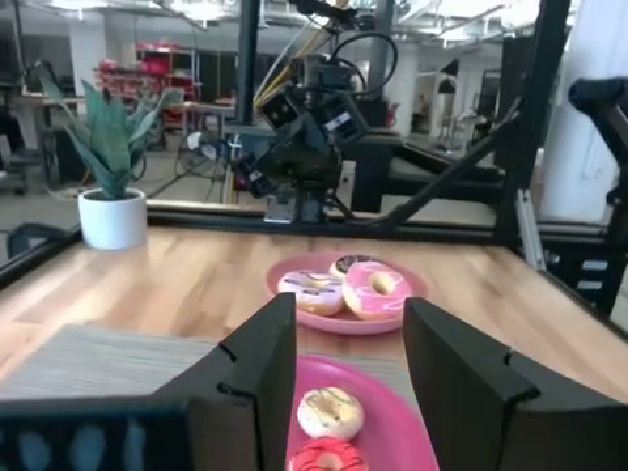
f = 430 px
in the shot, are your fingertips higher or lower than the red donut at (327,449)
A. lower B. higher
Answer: B
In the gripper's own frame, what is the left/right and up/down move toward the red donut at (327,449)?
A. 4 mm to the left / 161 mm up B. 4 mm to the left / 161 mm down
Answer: B
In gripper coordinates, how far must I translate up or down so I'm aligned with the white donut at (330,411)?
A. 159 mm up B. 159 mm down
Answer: B
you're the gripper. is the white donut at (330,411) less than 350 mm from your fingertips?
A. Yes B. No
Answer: A
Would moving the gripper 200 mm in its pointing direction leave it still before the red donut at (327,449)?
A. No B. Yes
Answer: A
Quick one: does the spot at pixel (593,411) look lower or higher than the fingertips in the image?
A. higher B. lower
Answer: B
